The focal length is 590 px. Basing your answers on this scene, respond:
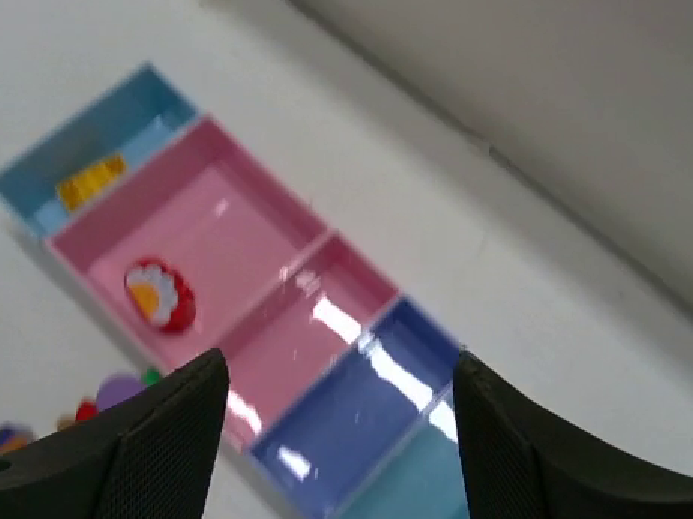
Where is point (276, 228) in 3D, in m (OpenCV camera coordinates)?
(-0.063, -0.027, 0.540)

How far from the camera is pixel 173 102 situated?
1.768 feet

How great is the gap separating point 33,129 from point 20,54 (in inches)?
3.61

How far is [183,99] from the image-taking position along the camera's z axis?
20.01 inches

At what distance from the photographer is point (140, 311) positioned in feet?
1.563

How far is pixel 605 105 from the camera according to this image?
44.8 cm

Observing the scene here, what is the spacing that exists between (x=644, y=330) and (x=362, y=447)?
0.274m

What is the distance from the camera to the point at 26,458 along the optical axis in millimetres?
80

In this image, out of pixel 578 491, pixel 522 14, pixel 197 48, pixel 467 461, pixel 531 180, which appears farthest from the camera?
pixel 197 48

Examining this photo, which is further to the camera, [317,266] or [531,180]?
[531,180]

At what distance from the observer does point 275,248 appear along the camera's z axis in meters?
0.533

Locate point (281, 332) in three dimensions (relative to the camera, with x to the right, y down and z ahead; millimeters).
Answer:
(-56, 63, 506)

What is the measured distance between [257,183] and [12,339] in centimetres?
24.7

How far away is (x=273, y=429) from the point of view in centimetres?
42.7

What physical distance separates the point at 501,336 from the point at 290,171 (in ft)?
0.816

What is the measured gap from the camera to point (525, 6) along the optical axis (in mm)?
440

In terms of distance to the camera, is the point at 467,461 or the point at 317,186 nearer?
the point at 467,461

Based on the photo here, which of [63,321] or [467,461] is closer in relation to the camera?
[467,461]

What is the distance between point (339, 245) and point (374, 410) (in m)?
0.139

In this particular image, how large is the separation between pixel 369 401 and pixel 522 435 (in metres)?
0.406

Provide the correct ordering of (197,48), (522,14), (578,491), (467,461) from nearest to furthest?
(578,491)
(467,461)
(522,14)
(197,48)

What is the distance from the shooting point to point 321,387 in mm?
462

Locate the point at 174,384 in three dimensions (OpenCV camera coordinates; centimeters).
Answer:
(-3.4, 2.5, 11.7)
